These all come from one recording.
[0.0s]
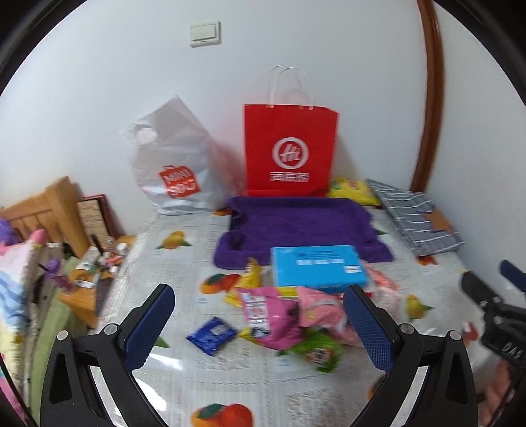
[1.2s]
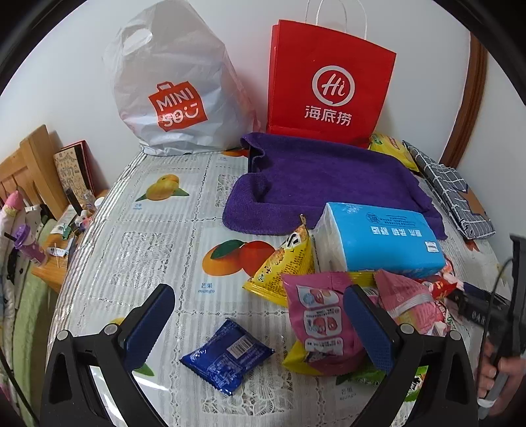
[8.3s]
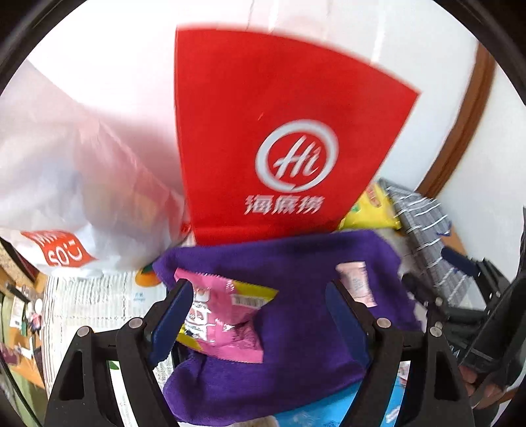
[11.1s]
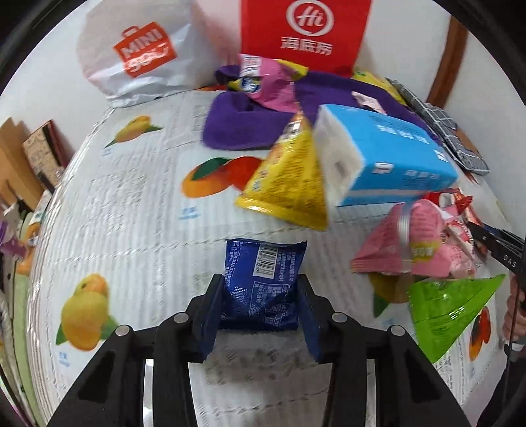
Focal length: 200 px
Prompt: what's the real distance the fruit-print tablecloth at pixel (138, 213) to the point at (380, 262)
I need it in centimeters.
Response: approximately 19.4 centimeters

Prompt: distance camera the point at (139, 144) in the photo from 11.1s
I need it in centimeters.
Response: approximately 19.8 centimeters

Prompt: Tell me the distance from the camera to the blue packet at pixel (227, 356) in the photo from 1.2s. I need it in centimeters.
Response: approximately 13.6 centimeters

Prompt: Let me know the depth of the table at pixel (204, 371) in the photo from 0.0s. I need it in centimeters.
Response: approximately 22.4 centimeters

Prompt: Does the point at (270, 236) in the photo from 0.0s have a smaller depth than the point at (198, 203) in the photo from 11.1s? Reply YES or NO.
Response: NO

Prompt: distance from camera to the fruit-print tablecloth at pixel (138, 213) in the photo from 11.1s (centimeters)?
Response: approximately 14.9 centimeters

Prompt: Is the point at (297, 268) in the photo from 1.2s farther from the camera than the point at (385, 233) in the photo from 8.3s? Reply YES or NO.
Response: NO

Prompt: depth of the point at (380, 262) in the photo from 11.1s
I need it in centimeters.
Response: approximately 12.4 centimeters

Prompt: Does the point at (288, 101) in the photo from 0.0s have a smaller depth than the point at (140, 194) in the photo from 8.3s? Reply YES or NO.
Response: NO

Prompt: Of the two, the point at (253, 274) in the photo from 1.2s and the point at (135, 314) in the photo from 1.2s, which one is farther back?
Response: the point at (253, 274) in the photo from 1.2s

